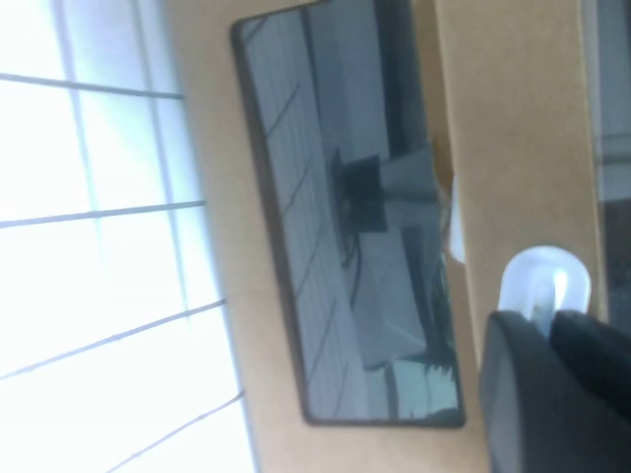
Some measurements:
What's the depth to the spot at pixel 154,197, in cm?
25.8
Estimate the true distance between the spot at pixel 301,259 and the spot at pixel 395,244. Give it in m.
0.044
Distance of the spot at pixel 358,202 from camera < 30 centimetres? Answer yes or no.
Yes.
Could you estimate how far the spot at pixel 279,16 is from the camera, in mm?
249
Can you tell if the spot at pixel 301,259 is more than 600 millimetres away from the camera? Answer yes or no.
No.
